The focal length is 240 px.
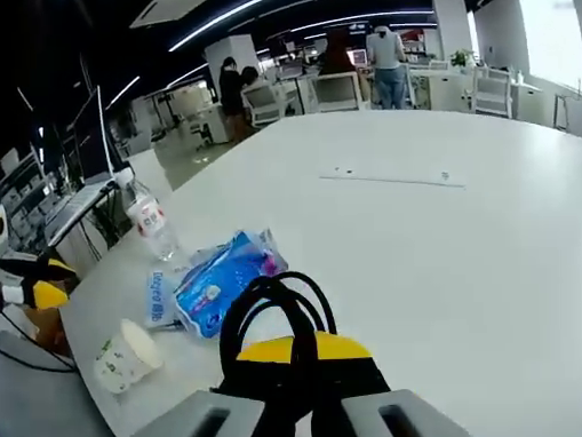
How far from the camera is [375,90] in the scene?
234.8 cm

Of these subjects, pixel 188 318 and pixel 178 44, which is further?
pixel 178 44

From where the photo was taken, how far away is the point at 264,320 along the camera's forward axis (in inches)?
9.89

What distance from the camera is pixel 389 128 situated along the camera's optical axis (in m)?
0.669

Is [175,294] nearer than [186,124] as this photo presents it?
Yes

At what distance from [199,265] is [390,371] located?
0.291 metres

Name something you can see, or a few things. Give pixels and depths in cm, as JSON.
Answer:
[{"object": "white table", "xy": [469, 245], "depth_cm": 25.1}]

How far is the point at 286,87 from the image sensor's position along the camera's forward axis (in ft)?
11.397

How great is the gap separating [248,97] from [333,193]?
2761 millimetres

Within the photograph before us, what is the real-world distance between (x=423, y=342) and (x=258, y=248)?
220mm

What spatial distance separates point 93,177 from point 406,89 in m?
2.936

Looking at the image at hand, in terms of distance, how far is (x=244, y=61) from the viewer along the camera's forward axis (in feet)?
12.125

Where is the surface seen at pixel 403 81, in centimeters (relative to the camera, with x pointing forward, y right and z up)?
(219.6, 124.8, 155.6)

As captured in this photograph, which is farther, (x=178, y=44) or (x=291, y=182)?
(x=178, y=44)

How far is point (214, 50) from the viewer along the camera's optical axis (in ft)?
12.066

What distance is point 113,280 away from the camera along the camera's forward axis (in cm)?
38.6

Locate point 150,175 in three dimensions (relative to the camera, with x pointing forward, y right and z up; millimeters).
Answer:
(1842, -1233, 385)

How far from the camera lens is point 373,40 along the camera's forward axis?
201.6 cm
